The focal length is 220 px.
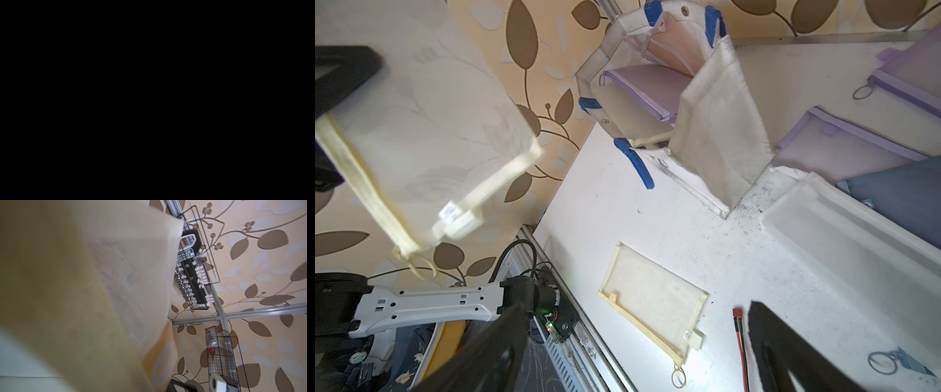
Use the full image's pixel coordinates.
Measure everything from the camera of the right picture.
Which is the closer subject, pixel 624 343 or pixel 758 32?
pixel 624 343

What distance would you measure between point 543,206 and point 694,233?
2.063 ft

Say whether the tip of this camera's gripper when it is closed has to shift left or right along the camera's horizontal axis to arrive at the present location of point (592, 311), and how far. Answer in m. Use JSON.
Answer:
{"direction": "left", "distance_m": 0.094}

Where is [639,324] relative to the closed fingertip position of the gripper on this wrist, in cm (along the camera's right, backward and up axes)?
(1.3, -34.1, -19.4)

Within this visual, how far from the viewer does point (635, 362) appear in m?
0.419

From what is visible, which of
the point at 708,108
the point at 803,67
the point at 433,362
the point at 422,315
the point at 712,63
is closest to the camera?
the point at 712,63

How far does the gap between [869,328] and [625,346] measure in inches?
14.79

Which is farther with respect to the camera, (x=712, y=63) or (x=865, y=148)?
(x=865, y=148)

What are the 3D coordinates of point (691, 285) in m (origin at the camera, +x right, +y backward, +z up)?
(0.108, -0.406, -0.161)

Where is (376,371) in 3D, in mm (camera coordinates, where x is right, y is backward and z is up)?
(-906, -777, -588)

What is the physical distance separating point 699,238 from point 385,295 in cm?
54.8

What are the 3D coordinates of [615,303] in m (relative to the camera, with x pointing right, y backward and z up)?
(-0.038, -0.481, -0.227)

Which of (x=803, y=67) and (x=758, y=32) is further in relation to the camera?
(x=758, y=32)

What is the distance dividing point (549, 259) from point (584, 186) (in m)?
0.230

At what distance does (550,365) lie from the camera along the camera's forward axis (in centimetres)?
53.3

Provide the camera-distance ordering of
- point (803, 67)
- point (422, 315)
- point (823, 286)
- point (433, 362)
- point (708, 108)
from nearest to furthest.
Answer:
point (708, 108) → point (823, 286) → point (422, 315) → point (803, 67) → point (433, 362)

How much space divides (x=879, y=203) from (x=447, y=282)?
3.533ft

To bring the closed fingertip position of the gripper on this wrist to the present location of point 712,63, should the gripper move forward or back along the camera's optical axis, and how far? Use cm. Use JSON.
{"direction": "forward", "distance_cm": 15.3}

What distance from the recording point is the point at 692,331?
381 mm

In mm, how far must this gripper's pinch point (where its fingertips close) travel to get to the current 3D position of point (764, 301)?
337

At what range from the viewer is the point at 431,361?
0.675 metres

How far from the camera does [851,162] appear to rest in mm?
335

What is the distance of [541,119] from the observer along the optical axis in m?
0.735

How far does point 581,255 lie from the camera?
0.594 meters

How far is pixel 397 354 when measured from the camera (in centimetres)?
73.1

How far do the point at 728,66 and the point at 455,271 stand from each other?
930mm

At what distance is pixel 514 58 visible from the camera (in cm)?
62.6
